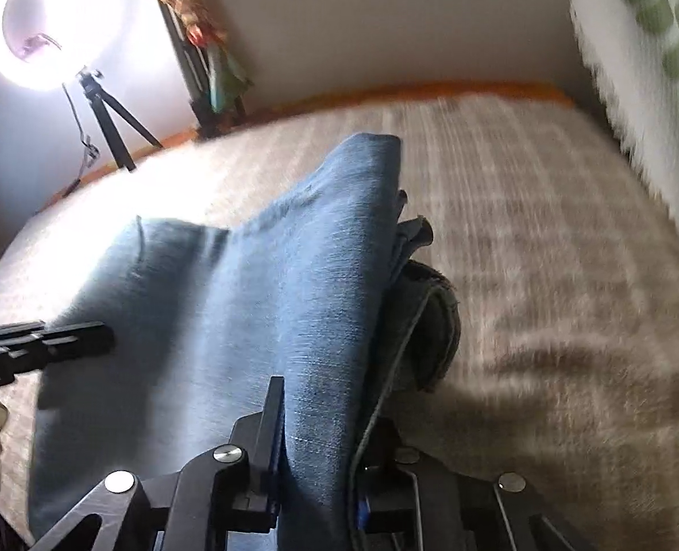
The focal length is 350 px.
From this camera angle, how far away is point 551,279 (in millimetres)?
193

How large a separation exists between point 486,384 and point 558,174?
0.211m

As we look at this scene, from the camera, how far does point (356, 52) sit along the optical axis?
424 mm

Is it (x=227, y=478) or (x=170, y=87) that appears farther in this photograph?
(x=170, y=87)

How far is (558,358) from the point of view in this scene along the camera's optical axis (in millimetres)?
158

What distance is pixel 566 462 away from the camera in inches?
4.82

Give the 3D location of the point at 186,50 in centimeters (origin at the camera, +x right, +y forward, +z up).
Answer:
(-20.1, 38.0, 31.6)

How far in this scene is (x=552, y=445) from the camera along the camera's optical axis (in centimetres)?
13.0

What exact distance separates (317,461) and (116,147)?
60.2 cm

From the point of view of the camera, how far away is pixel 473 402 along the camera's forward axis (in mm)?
156

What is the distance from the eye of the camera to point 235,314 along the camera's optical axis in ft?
0.577

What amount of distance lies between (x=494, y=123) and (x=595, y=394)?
300 mm

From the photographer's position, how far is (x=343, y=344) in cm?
9.5

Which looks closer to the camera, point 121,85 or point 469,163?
point 469,163

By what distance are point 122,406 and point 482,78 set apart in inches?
21.66

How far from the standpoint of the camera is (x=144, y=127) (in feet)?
1.701

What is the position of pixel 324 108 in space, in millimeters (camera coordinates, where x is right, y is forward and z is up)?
(-17, 445, 230)

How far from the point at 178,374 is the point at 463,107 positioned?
40.1 cm

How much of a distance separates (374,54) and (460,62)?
122 mm

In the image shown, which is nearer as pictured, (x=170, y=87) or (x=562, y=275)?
(x=562, y=275)

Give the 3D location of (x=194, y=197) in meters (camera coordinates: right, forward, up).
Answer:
(-0.162, 0.366, 0.091)

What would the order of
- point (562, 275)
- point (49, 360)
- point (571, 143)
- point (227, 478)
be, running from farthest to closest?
point (571, 143) → point (562, 275) → point (49, 360) → point (227, 478)

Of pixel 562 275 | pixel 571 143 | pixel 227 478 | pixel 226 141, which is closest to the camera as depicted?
pixel 227 478
